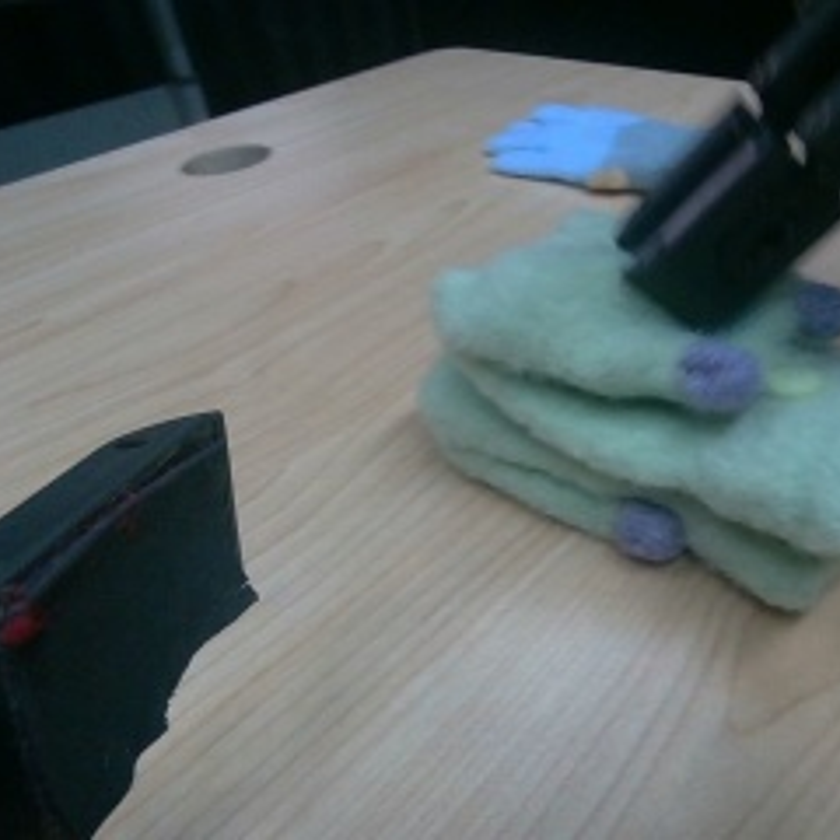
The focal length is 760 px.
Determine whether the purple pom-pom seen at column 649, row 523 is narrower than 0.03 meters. yep
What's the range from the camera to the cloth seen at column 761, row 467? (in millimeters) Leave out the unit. 145
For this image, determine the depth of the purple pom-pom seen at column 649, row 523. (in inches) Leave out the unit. 6.4
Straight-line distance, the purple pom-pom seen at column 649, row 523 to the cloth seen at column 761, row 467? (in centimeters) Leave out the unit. 2.9
